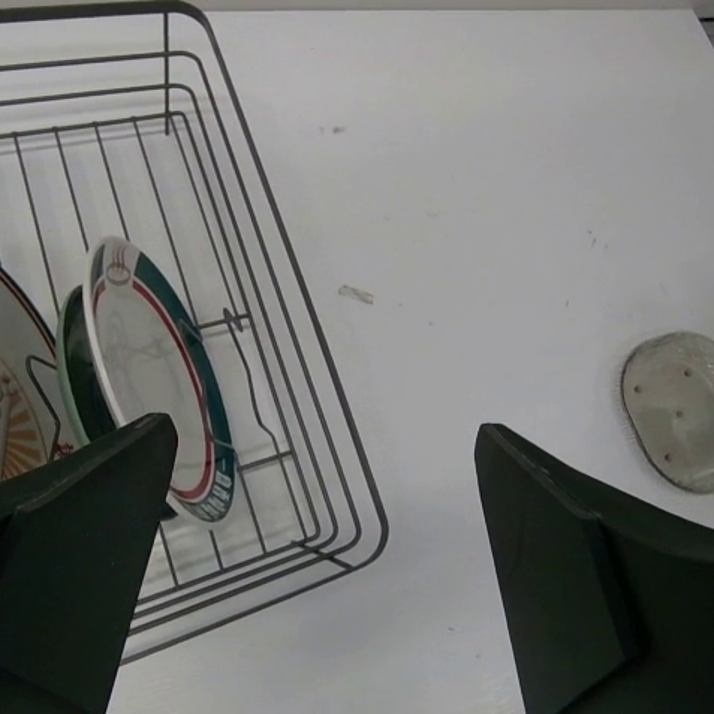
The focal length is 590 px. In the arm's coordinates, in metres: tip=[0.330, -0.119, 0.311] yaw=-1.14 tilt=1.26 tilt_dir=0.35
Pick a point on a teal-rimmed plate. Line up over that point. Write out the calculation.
Teal-rimmed plate: pixel (151, 359)
Where the gripper would land: (236, 530)
Offset right in the image ≈ -0.064 m
Offset up in the image ≈ 0.091 m
Image right, in the arm's axes = (cos(yaw), sin(yaw)) = (cos(-1.14), sin(-1.14)) = (0.418, -0.909)
Image up, in the arm's axes = (-sin(yaw), cos(yaw)) = (0.909, 0.418)
Move = offset right · image right + offset up · image up = -0.064 · (0.418, -0.909) + 0.091 · (0.909, 0.418) = (0.056, 0.096) m
Goal = tip + move = (0.330, -0.119) + (0.056, 0.096) = (0.386, -0.023) m
Distance to move = √(0.056² + 0.096²) = 0.111 m
Lined up already (within 0.02 m)? 0.111 ≥ 0.02, so no
